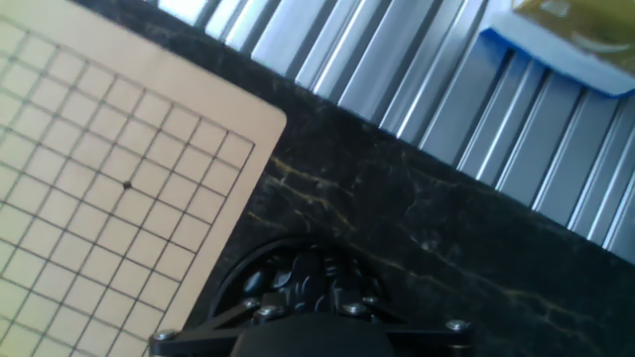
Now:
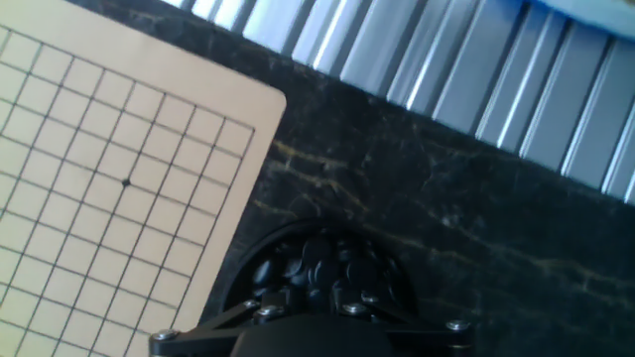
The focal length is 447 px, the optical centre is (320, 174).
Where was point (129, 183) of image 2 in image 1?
[130, 186]
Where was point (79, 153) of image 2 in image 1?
[85, 153]
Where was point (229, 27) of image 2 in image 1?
[238, 48]
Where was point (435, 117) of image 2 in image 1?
[421, 148]
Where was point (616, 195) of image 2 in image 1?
[580, 233]
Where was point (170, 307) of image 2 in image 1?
[157, 310]
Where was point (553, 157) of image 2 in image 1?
[526, 193]
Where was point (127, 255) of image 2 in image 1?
[120, 256]
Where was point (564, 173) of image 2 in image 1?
[535, 208]
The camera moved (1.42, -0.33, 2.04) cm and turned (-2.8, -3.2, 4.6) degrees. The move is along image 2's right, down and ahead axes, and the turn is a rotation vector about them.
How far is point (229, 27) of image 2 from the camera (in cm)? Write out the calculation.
Same point in image 1: (238, 48)
Lens distortion: small
Without the rotation = (238, 48) rotated by (2.8, 3.2, -4.6) degrees = (252, 31)
Disparity in x = 252 − 229 = 23 px
Pixels from centre = 252 − 320 = -68 px
Depth = (focal length × move right − pixels from centre × move ahead) / disparity = (447 × 1.42 − (-68) × 2.04) / 23 = (634.74 − (-138.72)) / 23 = 773.46 / 23 = 33.6 cm
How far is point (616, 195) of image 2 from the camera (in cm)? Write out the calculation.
Same point in image 1: (580, 233)
Lens distortion: small
Without the rotation = (580, 233) rotated by (2.8, 3.2, -4.6) degrees = (617, 190)
Disparity in y = 190 − 195 = -5 px, too small to triangulate
Depth by eye ≈ 37.2 cm
